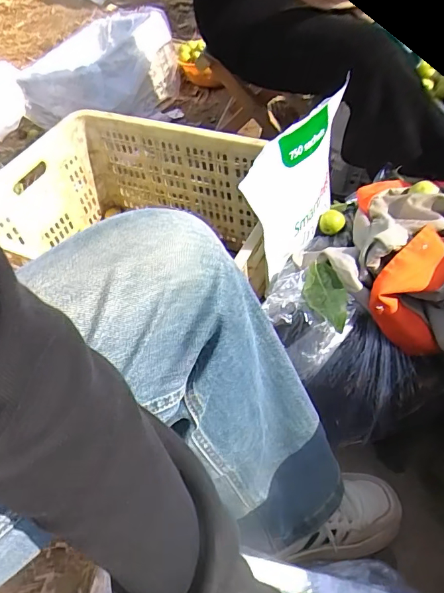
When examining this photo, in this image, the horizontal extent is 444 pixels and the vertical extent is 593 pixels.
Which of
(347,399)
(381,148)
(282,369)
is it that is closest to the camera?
(282,369)

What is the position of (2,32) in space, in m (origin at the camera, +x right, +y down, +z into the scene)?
(-0.976, -1.170, 1.965)

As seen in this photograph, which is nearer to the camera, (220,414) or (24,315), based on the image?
(24,315)

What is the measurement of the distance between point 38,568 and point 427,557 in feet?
1.738

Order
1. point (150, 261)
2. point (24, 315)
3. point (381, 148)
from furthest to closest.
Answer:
point (381, 148) > point (150, 261) > point (24, 315)

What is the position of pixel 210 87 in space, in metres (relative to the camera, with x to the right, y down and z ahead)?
(-0.036, -0.658, 1.391)

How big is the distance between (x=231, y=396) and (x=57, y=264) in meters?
0.177

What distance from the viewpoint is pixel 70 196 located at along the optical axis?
871 mm

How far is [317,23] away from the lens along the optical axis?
0.813m

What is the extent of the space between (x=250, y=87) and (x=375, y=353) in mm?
734

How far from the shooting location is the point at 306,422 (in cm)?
46.5

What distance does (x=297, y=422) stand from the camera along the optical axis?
1.517 ft

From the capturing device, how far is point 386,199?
0.638 metres

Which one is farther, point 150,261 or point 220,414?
point 220,414

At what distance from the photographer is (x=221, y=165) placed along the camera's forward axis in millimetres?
767

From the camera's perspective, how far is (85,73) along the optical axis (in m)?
1.137

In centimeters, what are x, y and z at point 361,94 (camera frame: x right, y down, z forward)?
(21.6, -31.2, 68.4)

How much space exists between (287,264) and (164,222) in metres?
0.343

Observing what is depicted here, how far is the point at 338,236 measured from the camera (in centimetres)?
64.6

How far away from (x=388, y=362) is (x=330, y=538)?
0.227 meters

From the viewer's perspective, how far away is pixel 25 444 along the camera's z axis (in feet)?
0.660

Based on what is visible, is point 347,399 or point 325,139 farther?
point 325,139

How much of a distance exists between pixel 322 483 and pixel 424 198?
386mm
